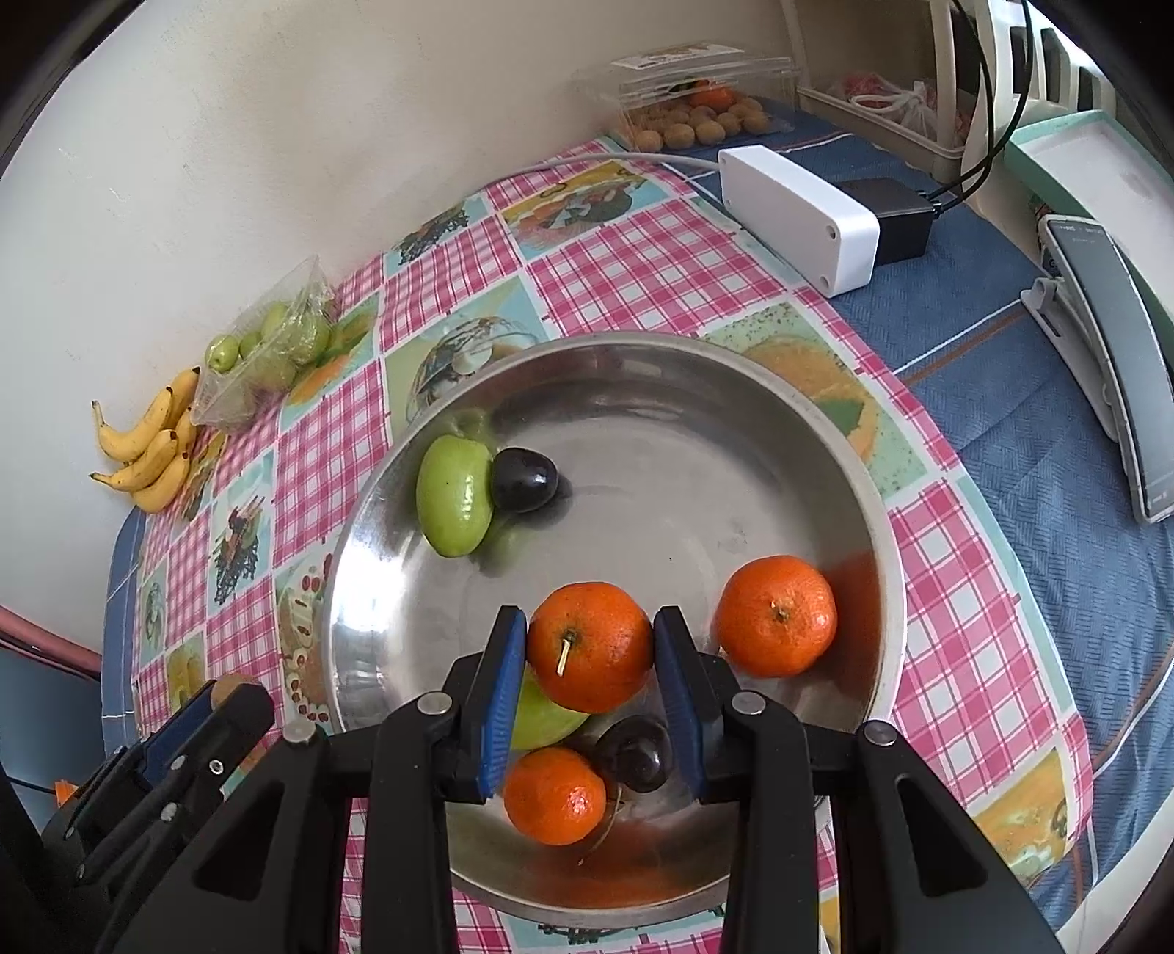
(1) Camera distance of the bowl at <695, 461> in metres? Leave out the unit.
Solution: 0.180
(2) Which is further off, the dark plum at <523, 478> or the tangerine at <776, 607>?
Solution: dark plum
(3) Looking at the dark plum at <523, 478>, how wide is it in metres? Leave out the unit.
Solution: 0.029
